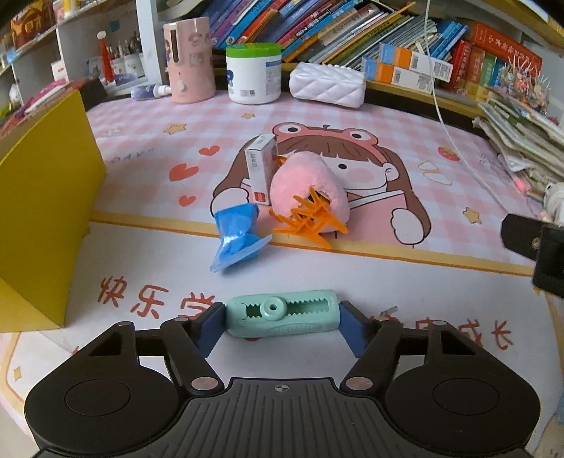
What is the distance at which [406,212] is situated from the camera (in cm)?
23.5

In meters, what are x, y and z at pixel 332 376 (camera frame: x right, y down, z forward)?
(0.030, 0.080, 0.142)

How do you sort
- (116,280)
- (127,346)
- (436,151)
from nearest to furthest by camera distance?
1. (127,346)
2. (116,280)
3. (436,151)

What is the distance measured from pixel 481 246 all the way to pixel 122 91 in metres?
0.843

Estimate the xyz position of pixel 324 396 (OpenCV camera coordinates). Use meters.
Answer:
(0.010, 0.037, 0.055)

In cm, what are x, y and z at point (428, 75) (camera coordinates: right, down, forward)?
(28.3, -32.8, 37.9)

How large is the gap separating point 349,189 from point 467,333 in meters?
0.173

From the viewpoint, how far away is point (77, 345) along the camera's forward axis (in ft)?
0.457

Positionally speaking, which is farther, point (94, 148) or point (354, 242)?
point (94, 148)

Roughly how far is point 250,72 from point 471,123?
18.00 inches

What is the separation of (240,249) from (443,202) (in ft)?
0.733

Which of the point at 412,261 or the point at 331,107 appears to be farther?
the point at 331,107

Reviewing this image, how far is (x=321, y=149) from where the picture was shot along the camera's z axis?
301 mm

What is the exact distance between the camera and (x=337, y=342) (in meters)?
0.155

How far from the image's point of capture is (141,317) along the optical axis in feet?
0.528

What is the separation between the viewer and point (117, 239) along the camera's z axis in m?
0.205

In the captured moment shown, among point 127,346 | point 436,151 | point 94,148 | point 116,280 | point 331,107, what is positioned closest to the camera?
point 127,346

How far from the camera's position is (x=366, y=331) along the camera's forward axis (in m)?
0.102

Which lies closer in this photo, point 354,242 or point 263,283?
point 263,283

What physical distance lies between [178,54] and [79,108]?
8.99 inches

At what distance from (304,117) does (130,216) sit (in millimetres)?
280

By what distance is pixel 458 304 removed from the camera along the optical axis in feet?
0.559

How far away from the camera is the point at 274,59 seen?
1.130 ft
